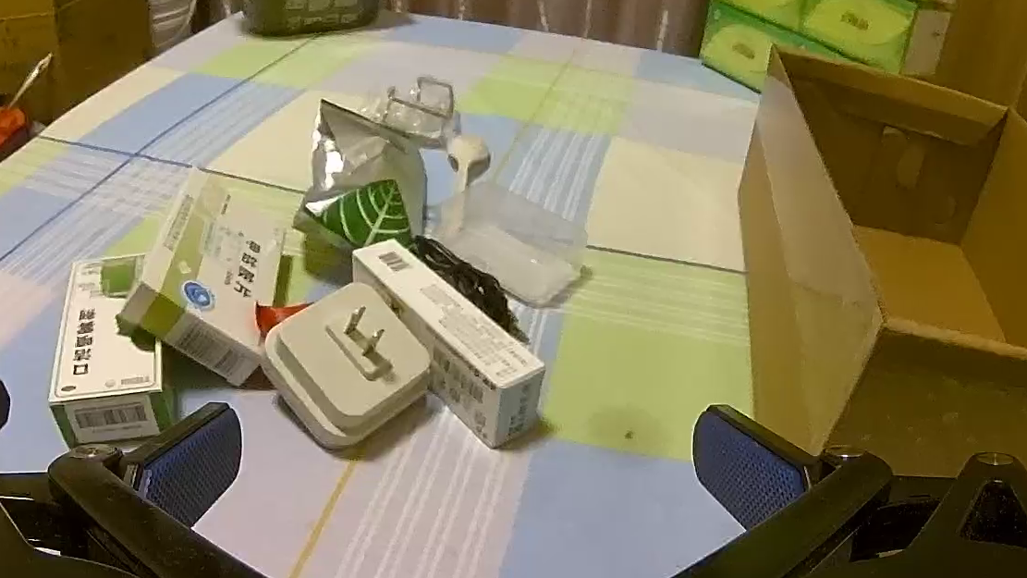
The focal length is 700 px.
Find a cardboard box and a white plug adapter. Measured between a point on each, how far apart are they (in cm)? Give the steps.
Cardboard box: at (482, 374), depth ≈ 29.4 cm
White plug adapter: at (343, 362), depth ≈ 29.5 cm
Offset across the image ≈ 6.0 cm
Depth offset = 29.5 − 29.4 = 0.1 cm
Total distance = √(offset across the image² + depth offset²) = √(6.0² + 0.1²) = 6.0 cm
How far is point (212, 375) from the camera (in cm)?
32.8
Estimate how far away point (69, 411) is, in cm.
26.7
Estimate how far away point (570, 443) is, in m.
0.308
